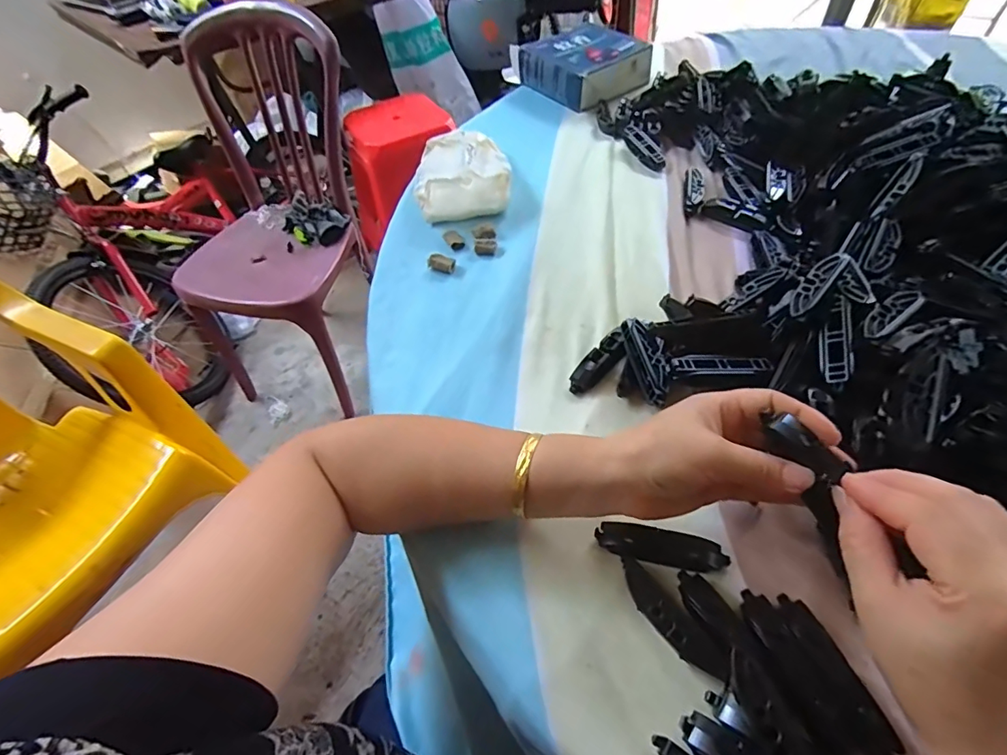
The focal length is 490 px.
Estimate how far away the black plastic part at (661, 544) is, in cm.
31.0
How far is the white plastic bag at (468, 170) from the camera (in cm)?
56.8
